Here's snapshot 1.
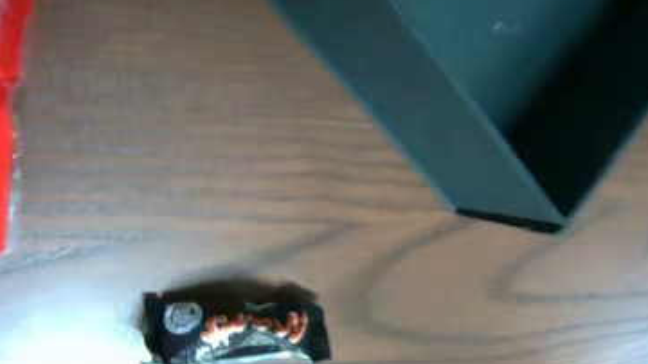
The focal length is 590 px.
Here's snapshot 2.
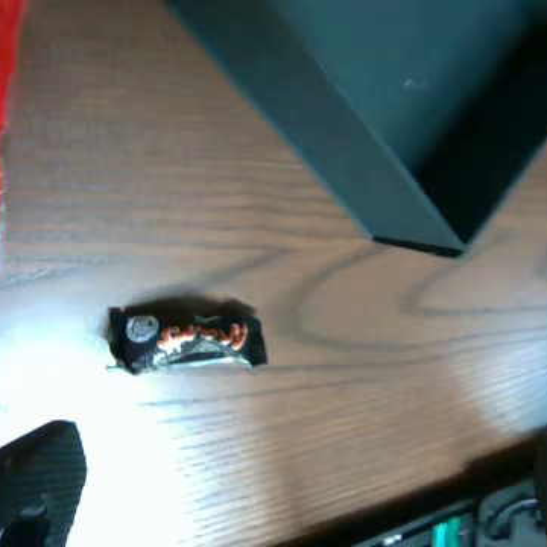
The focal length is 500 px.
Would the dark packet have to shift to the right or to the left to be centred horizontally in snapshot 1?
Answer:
right
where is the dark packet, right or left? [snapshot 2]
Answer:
left
